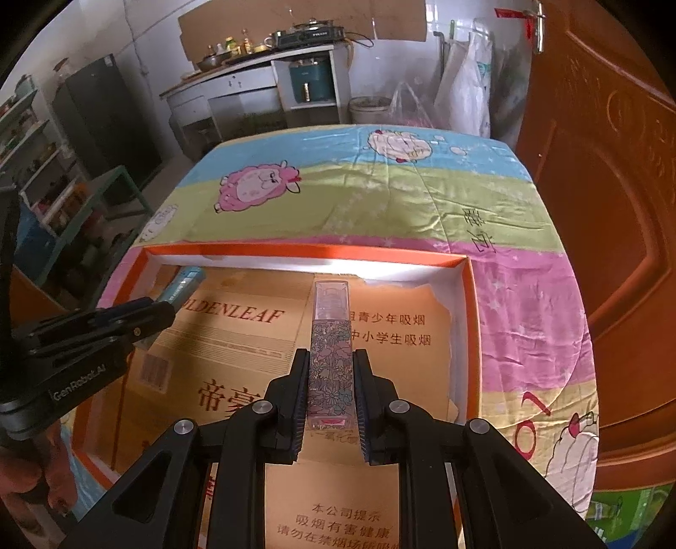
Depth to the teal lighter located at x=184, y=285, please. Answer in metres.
0.183 metres
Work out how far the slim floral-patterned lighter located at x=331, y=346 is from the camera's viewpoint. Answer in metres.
0.117 metres
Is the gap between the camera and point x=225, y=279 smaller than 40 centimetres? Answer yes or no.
Yes
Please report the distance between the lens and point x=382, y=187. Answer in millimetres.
258 millimetres
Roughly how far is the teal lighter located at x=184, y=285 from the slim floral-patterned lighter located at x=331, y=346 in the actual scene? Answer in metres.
0.137 metres
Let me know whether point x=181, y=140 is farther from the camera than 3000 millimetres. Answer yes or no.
No
